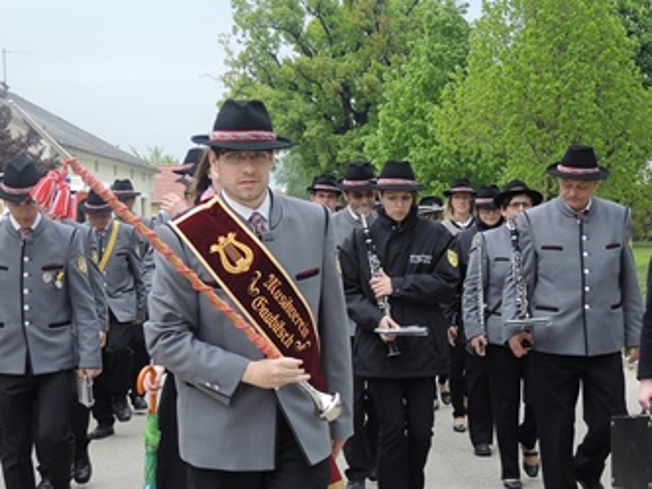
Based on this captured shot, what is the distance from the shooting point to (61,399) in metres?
7.38

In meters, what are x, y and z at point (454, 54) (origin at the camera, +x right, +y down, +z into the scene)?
(4.91, -7.27, 52.59)

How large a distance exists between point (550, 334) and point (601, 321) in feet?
0.96

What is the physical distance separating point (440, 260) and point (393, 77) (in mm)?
53136

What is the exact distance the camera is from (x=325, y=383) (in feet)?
15.1

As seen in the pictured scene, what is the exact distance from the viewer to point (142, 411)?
1376 cm

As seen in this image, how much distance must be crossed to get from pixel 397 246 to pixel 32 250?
2.17 meters

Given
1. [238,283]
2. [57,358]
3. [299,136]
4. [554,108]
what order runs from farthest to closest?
1. [299,136]
2. [554,108]
3. [57,358]
4. [238,283]

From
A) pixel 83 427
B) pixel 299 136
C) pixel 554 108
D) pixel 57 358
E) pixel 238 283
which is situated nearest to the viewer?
pixel 238 283

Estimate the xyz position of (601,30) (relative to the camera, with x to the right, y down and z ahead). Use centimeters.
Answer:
(795, -616, 3985)

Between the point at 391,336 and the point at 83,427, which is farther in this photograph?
the point at 83,427

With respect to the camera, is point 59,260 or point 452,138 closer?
point 59,260

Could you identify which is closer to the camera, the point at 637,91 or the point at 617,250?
the point at 617,250

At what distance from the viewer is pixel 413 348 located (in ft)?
25.4

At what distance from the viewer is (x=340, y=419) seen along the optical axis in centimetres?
451

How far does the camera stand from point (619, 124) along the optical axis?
130 feet

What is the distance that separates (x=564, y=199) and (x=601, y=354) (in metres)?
0.91

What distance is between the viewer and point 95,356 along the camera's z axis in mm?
7515

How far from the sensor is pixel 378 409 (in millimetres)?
7718

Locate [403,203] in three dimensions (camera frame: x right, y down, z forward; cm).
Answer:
(46, -24, 807)

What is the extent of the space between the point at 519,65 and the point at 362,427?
104 ft

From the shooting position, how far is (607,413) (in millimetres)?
7701

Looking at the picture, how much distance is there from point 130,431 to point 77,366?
15.9ft
